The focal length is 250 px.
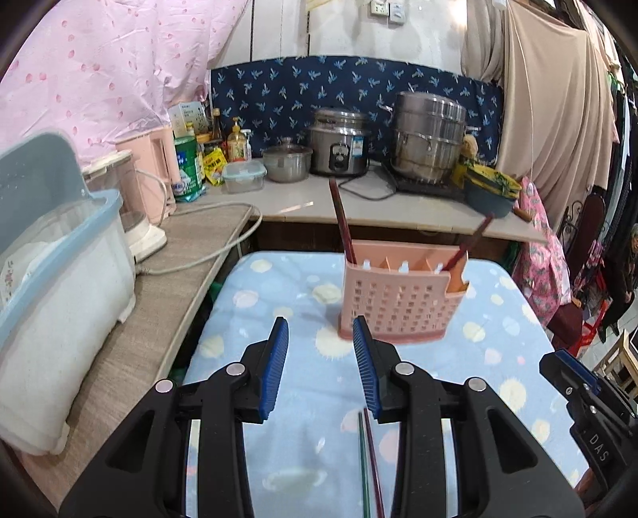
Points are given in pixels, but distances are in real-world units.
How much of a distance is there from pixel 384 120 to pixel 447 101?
1.383 ft

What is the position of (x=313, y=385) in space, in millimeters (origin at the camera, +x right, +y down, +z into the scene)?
(-8, 176, 307)

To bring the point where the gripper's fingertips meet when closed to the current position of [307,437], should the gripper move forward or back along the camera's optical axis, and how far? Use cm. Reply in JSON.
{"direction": "forward", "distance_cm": 11.5}

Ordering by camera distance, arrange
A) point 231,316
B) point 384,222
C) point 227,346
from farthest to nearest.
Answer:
point 384,222
point 231,316
point 227,346

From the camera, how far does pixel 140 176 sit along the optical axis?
1.404 feet

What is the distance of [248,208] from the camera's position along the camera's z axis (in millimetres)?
613

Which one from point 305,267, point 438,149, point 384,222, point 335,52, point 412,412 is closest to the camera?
point 412,412

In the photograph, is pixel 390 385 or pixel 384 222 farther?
pixel 384 222

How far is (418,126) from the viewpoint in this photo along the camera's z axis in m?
0.687

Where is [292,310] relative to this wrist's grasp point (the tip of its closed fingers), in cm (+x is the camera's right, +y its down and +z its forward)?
(-4.7, 5.6, 29.2)

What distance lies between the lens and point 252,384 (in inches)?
2.84

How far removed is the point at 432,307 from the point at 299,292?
0.797 ft

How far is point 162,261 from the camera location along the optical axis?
16.34 inches

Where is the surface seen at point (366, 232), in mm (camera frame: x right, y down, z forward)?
(151, -84, 776)

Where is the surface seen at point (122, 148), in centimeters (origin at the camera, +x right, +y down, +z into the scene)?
(-47.1, -26.3, 39.9)

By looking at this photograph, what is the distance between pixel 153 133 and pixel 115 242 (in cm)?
35.8

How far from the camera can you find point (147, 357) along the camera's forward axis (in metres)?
0.251

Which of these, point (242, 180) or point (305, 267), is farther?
point (242, 180)

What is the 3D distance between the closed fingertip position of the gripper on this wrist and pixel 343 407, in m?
0.223

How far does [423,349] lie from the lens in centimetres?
35.1

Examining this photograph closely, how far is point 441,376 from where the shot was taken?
1.010 feet

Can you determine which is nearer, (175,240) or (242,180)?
(175,240)

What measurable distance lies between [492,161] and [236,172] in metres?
1.150

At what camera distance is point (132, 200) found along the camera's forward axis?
0.458 m

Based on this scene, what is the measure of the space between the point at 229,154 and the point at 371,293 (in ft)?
2.896

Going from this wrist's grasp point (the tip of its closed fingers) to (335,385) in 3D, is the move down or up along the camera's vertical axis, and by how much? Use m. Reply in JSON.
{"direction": "down", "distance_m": 0.141}

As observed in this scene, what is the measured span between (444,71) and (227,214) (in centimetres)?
114.2
